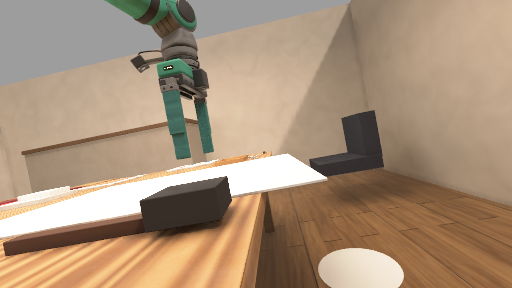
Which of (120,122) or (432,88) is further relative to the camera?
(120,122)

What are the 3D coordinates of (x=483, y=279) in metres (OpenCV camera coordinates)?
(1.105, 0.658, 1.060)

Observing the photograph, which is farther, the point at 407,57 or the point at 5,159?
the point at 5,159

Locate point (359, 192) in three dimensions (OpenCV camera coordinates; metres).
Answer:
(1.284, 0.602, 2.708)

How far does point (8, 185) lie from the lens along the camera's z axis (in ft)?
14.248

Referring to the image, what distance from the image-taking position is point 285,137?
3.917 metres

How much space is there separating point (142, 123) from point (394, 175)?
435.4cm

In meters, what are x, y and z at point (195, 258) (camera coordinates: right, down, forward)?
(-0.074, 0.140, 0.267)

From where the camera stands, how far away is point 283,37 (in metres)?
3.868

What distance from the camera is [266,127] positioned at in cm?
394.0

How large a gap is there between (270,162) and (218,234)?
0.779 m

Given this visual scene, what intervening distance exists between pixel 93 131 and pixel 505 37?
559.9cm

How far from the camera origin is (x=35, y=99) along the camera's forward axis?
4.307 metres

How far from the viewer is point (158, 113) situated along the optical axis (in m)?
4.103

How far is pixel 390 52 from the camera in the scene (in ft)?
9.383

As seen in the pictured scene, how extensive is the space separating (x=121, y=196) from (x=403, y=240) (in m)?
1.748

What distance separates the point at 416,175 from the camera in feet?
9.194

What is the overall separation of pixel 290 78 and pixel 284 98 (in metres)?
0.367

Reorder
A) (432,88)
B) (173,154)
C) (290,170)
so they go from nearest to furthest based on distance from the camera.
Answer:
1. (290,170)
2. (432,88)
3. (173,154)

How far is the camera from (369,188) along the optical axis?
2.790 m

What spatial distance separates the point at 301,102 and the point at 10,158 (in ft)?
19.231

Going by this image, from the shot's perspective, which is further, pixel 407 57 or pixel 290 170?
pixel 407 57

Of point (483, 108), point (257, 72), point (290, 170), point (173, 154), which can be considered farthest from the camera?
point (257, 72)
